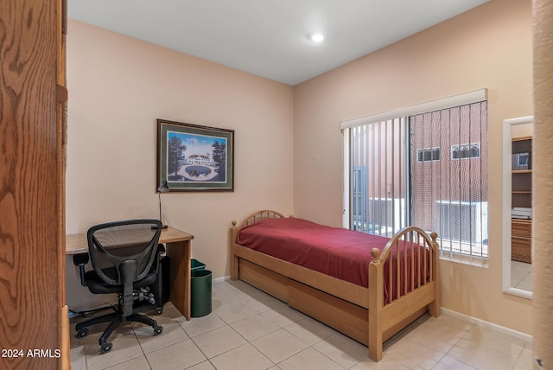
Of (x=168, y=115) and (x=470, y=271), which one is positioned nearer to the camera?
(x=470, y=271)

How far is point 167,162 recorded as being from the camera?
3.08 m

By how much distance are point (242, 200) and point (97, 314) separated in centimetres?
197

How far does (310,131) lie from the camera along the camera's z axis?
13.2 feet

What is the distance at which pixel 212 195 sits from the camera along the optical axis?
3.46 m

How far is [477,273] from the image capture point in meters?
2.44

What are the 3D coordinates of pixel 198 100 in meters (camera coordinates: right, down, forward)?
(-0.95, -1.03, 3.35)

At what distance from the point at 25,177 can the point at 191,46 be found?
299 centimetres

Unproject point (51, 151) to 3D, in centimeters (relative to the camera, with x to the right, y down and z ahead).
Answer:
(-49, -7, 59)

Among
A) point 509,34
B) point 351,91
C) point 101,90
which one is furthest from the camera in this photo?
point 351,91

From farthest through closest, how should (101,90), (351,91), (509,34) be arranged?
(351,91), (101,90), (509,34)

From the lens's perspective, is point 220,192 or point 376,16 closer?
point 376,16

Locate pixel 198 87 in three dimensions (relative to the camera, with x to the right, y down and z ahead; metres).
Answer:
(-0.95, -1.19, 3.35)

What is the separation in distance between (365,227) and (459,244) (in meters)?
0.99

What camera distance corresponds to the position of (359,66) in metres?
3.37

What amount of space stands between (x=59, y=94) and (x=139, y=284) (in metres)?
1.95

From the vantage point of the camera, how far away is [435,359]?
1.96 m

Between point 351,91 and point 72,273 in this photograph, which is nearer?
point 72,273

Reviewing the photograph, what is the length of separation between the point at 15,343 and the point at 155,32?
3.01m

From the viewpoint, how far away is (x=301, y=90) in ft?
13.7

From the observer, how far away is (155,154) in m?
3.03

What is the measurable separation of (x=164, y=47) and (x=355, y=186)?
2773 mm

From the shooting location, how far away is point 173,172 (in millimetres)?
3127
